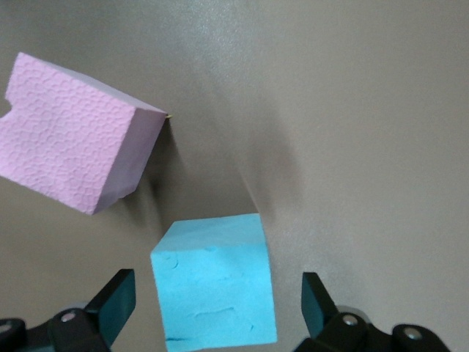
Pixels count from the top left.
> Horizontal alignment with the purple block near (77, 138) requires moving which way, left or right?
Left
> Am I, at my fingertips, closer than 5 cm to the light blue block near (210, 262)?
Yes
